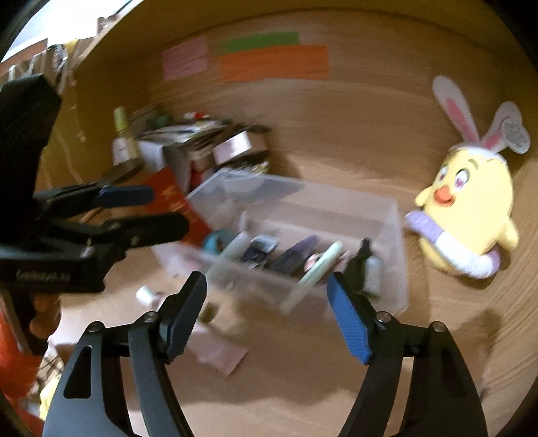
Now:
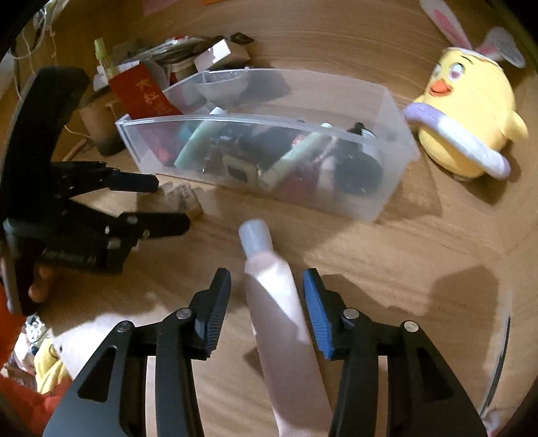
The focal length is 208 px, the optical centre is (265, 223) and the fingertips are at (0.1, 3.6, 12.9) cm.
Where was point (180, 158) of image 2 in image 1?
[206, 274]
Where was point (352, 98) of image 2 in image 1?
[361, 211]
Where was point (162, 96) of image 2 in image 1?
[187, 205]
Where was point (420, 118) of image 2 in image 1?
[421, 233]
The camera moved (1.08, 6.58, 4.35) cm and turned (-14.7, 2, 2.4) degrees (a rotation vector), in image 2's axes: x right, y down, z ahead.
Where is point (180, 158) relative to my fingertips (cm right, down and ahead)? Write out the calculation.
Match in image 1: (206, 274)
Lens distortion: too large to triangulate
Depth ≈ 17.5 cm
Right of the camera ≈ -7.9 cm
Down from the camera ≈ -6.0 cm
Offset = (right, down, depth) - fingertips = (-7.9, -6.0, 17.5) - (0.1, 3.6, 12.9) = (-8.0, -9.6, 4.6) cm
Would closing now pinch that exact spot? no
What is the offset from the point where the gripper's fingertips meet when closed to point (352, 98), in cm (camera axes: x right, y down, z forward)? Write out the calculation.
Match in image 1: (361, 211)
Lens distortion: too large to triangulate
Depth ≈ 20.4 cm
Right of the camera ≈ 10.6 cm
Down from the camera ≈ -15.1 cm
Offset = (right, down, depth) - fingertips = (10.6, -15.1, 20.4) - (0.1, 3.6, 12.9) = (10.5, -18.7, 7.5) cm
Would closing now pinch that exact spot? no
